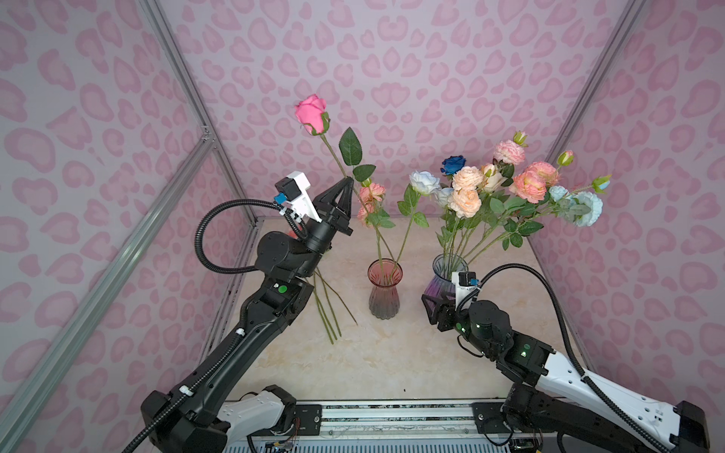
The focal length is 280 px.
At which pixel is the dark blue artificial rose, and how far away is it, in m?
(451, 165), 0.761 m
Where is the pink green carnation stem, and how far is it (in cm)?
(534, 185), 60.5 cm
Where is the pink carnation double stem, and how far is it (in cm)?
(506, 153), 67.6 cm
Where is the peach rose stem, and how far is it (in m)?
(465, 202), 0.666 m
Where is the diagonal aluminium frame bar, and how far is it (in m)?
(202, 148), 0.886 m
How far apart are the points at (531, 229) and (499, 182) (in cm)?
13.5
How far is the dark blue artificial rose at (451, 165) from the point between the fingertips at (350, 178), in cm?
34.2
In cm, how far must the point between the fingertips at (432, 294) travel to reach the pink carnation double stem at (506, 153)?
39.4
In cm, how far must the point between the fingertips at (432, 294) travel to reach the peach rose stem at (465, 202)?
25.3
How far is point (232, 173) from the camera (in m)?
1.068
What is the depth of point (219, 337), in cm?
92.1
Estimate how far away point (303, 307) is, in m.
0.518
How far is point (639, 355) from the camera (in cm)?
73.9
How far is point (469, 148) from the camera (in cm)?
102.3
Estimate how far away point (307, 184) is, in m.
0.474
